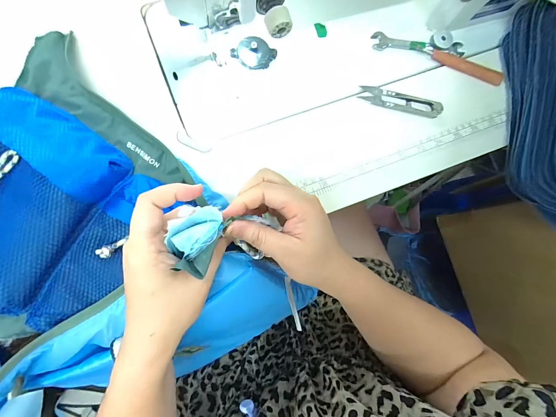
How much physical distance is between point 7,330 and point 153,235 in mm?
210

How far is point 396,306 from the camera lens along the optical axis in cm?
29.1

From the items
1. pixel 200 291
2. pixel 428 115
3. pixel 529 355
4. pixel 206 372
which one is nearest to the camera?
pixel 200 291

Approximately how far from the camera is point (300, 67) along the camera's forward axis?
33.7 cm

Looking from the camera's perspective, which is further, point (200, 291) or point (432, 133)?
point (432, 133)

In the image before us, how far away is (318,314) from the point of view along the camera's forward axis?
0.428m

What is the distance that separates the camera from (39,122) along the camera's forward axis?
257 millimetres

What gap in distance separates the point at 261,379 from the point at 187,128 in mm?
309

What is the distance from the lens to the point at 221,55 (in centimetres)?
32.4

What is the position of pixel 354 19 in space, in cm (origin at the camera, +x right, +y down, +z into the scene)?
(9.5, -23.5, 34.9)

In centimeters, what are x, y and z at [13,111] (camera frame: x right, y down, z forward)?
(-24.1, -8.9, 25.7)

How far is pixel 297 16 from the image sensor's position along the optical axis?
1.126ft

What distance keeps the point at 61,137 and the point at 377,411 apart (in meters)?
0.375

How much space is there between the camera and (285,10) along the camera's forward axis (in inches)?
7.82

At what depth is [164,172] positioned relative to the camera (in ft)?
0.954

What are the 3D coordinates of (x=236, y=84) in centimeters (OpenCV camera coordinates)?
(-4.8, -14.5, 32.7)

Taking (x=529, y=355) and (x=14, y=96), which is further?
(x=529, y=355)

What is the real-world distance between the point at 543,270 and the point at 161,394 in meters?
0.509

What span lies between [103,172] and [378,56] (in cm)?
34.0

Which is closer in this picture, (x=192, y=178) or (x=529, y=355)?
(x=192, y=178)

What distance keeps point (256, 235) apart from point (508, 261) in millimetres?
459

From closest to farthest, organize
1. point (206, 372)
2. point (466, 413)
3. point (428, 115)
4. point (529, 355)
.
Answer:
point (466, 413)
point (428, 115)
point (206, 372)
point (529, 355)

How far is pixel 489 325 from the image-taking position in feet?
1.731
